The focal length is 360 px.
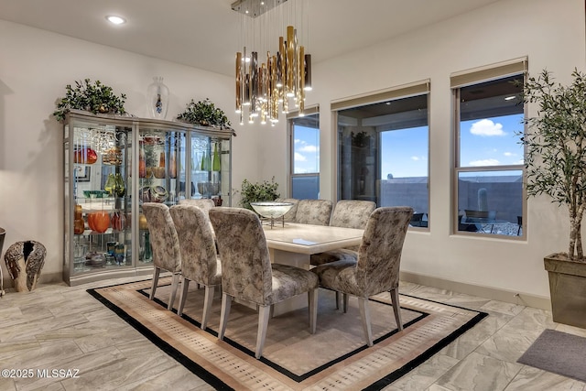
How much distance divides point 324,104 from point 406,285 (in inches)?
102

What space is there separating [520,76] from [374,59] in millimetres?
1630

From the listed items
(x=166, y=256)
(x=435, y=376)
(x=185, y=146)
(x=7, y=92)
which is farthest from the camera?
(x=185, y=146)

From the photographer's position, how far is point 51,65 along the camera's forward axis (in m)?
4.14

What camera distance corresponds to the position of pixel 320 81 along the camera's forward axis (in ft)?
16.8

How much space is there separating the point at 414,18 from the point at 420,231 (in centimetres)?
229

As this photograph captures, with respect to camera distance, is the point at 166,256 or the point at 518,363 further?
the point at 166,256

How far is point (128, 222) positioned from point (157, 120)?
1298 millimetres

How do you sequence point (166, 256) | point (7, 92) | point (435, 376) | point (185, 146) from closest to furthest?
1. point (435, 376)
2. point (166, 256)
3. point (7, 92)
4. point (185, 146)

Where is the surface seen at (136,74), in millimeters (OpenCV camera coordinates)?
(-2055, -1591, 4797)

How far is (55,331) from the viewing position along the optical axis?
8.94 feet

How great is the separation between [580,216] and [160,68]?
499 centimetres

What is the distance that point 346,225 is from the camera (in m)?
3.66

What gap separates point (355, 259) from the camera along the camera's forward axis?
3.16 meters

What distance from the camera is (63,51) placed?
13.9 feet

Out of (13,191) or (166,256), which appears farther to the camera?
(13,191)

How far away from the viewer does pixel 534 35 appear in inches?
129

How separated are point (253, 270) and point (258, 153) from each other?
4040 millimetres

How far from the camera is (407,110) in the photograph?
4.38 m

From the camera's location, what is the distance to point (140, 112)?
15.9 feet

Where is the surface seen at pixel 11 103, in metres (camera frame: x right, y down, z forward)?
(-3.02, -0.99, 3.91)

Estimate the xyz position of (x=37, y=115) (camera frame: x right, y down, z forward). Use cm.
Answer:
(-284, -89, 406)

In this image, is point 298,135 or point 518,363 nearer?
point 518,363
